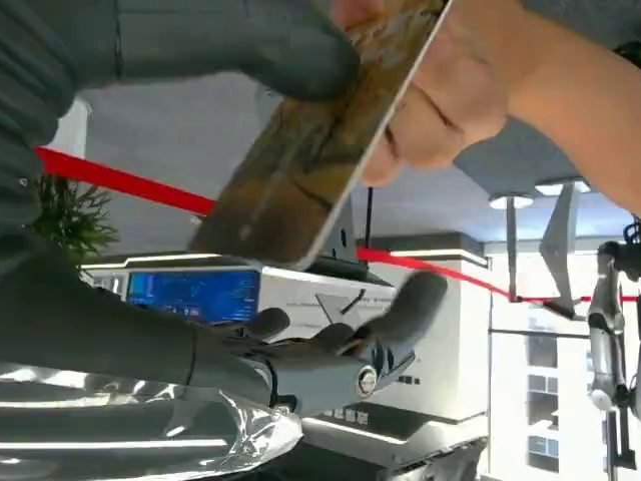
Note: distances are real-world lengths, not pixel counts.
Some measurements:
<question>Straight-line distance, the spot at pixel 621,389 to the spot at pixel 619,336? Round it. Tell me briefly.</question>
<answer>Roughly 0.2 m in a straight line.</answer>
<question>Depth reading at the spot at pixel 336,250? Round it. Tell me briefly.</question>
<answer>Looks like 1.1 m.</answer>
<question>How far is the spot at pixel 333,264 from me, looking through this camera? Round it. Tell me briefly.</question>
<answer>It's about 1.0 m away.</answer>
